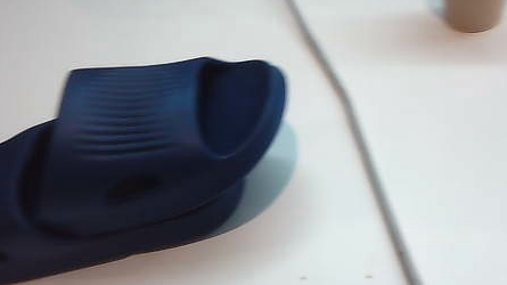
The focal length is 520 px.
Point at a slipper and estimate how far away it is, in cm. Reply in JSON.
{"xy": [141, 161], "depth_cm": 32.3}
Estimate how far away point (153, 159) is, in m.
0.32
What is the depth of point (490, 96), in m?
0.42
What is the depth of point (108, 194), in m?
0.33
